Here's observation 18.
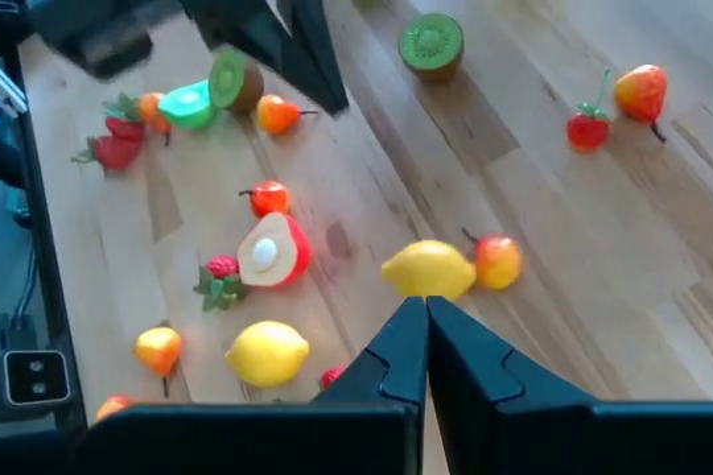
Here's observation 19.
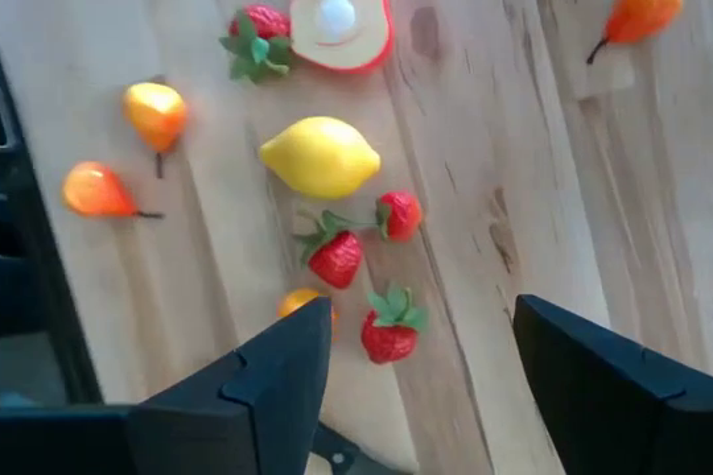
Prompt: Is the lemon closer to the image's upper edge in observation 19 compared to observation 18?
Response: yes

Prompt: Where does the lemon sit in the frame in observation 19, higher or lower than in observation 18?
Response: higher

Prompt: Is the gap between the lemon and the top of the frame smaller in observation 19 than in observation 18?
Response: yes

